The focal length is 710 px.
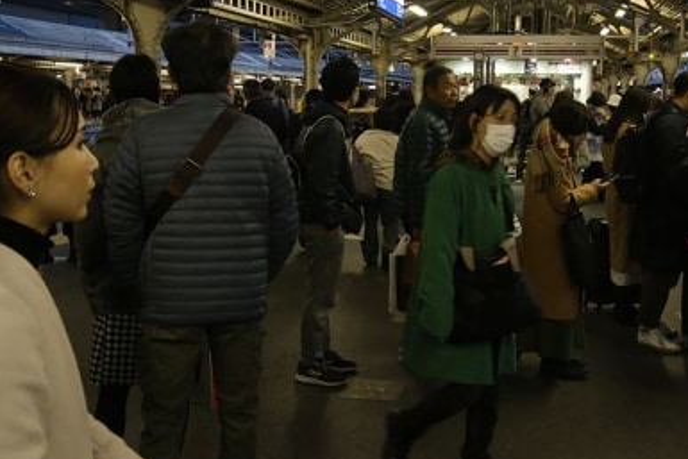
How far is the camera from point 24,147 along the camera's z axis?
1.10 metres

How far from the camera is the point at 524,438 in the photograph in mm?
3292

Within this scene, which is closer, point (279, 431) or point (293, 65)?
point (279, 431)

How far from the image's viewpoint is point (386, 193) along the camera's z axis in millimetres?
6018

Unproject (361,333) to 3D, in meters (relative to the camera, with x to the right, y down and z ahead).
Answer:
(0.13, 0.68, 4.77)

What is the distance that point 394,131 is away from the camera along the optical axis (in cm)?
614

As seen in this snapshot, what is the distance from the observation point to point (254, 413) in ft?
8.08

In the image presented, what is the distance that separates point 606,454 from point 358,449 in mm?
1099

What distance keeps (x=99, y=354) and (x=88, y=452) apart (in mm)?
1429

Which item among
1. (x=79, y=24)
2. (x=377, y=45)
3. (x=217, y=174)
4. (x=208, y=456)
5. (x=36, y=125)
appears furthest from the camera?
(x=79, y=24)

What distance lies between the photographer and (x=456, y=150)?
8.81ft

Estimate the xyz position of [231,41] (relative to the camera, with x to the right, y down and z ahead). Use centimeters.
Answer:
(-37, -61, 232)

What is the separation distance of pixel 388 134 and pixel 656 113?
2350mm

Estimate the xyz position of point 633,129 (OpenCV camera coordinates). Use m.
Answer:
(1.85, -0.64, 4.38)

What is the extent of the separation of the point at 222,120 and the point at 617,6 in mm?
15798

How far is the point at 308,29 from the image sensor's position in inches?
587

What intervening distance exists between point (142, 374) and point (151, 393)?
2.7 inches

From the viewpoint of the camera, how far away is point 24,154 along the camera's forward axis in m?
1.11

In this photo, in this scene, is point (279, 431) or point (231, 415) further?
point (279, 431)

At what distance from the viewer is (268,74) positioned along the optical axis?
19828 mm

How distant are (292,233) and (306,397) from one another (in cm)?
163

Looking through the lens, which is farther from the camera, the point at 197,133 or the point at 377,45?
the point at 377,45

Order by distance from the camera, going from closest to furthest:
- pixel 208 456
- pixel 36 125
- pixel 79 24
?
pixel 36 125 → pixel 208 456 → pixel 79 24
